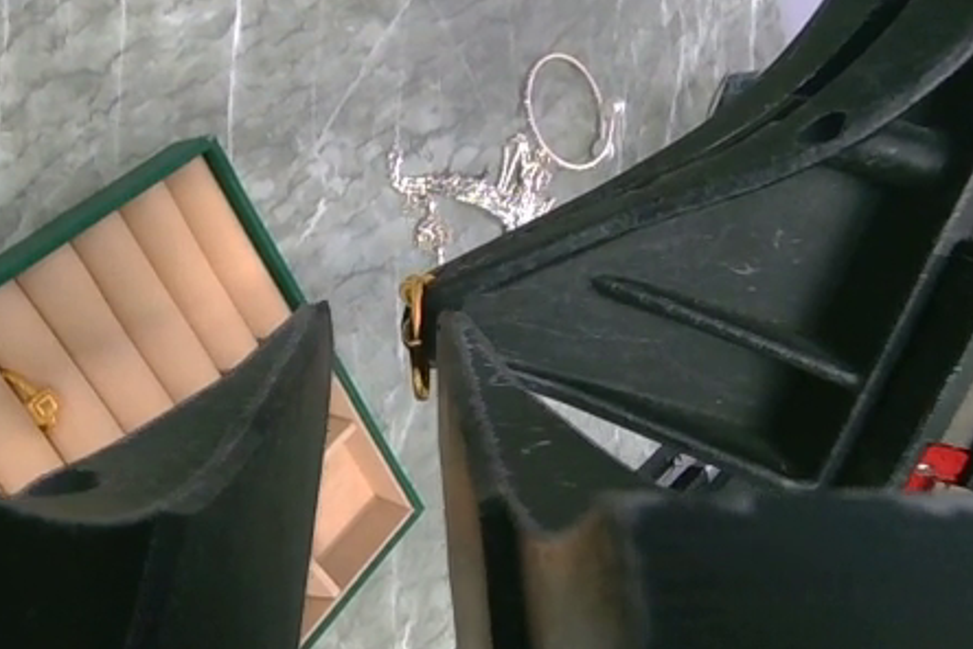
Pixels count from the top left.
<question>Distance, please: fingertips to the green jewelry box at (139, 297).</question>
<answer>120 millimeters</answer>
